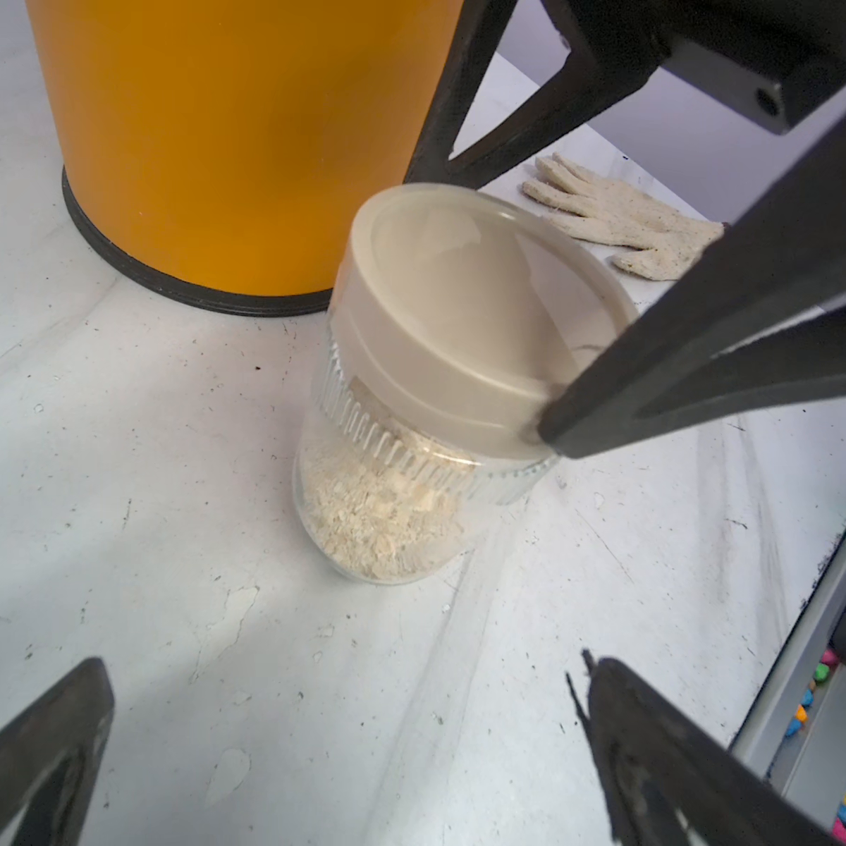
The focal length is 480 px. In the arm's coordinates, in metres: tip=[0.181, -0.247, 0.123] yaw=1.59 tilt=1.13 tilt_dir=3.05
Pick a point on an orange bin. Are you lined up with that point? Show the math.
Orange bin: at (233, 147)
Spot straight below the gripper: (290, 738)
Gap right in the image ~ -0.056 m
Gap up in the image ~ 0.206 m
Image right, in the arm's axes = (cos(yaw), sin(yaw)) = (cos(1.59), sin(1.59)) = (-0.019, 1.000)
Image up, in the arm's axes = (-sin(yaw), cos(yaw)) = (-1.000, -0.019)
Move = gap right * image right + gap up * image up = -0.056 * (-0.019, 1.000) + 0.206 * (-1.000, -0.019) = (-0.205, -0.060) m
Target = tip + move = (0.181, -0.247) + (-0.205, -0.060) = (-0.024, -0.307) m
Length of the move = sqrt((-0.205)**2 + (-0.060)**2) = 0.214 m
Lined up (within 0.02 m)? 0.214 >= 0.02, so no
